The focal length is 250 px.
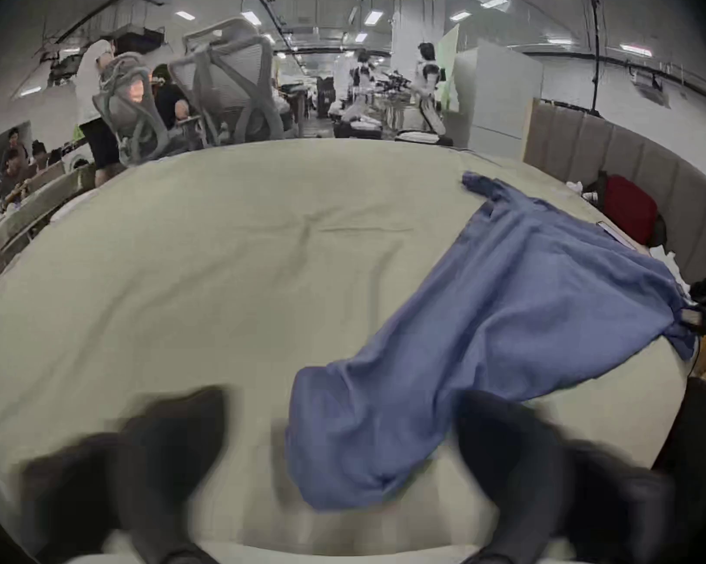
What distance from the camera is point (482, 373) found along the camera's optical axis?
0.137 metres

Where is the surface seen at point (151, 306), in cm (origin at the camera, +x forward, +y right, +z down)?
(16.6, -17.3, 2.2)

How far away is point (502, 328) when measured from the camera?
0.157m

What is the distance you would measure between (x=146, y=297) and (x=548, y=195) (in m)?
0.894

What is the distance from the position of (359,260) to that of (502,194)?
1.114 ft

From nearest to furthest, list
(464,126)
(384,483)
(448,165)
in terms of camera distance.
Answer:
(384,483) < (448,165) < (464,126)

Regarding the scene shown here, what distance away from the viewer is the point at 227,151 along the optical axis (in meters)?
0.705

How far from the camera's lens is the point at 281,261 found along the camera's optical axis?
22.3cm

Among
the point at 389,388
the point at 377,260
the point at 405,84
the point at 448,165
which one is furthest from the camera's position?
the point at 405,84

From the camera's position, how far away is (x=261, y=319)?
0.169 metres

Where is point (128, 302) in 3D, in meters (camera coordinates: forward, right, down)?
(0.166, -0.207, 0.020)

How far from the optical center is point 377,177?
17.69 inches

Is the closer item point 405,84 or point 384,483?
point 384,483

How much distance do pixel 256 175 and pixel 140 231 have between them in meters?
0.257

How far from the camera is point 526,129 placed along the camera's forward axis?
899 millimetres

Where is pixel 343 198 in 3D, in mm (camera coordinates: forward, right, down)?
(353, -13, -125)

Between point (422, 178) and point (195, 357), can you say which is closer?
point (195, 357)

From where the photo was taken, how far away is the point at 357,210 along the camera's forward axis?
12.59 inches

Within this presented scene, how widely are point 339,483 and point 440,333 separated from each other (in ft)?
0.356

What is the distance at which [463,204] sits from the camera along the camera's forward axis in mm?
377

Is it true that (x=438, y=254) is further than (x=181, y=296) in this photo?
Yes

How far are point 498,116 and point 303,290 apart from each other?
11.518 feet

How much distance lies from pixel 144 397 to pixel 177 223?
261 millimetres
